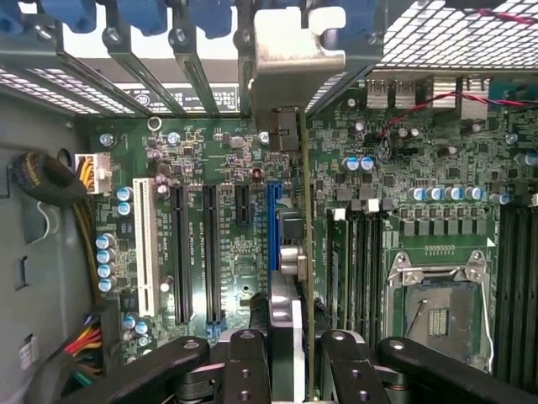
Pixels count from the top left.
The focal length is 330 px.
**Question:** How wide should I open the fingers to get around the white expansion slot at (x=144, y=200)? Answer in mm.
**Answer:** 12

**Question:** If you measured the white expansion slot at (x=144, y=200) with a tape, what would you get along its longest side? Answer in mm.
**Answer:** 85

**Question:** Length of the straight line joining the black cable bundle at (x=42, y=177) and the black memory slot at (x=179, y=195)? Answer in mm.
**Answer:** 75

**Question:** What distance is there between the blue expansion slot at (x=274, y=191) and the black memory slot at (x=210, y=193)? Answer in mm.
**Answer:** 41

